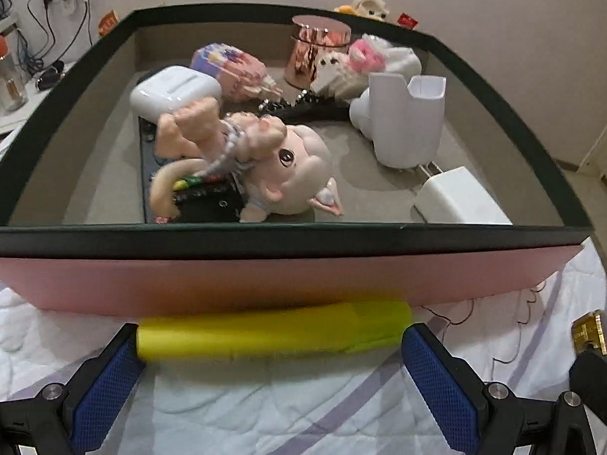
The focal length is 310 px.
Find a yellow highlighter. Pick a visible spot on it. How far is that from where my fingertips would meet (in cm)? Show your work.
Where the fingertips would meet: pixel (271, 317), depth: about 13.1 cm
Yellow highlighter: pixel (355, 326), depth: about 10.1 cm
Forward = object depth - fingertip depth = 10.1 - 13.1 = -3.0 cm
Right of the fingertips: about 2.9 cm
Down from the fingertips: about -0.4 cm
Straight-line distance = sqrt(forward^2 + right^2 + down^2) = sqrt((-3.0)^2 + 2.9^2 + (-0.4)^2) = 4.2 cm
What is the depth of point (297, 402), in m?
0.101
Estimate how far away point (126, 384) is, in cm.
8.6
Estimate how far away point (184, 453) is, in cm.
8.6
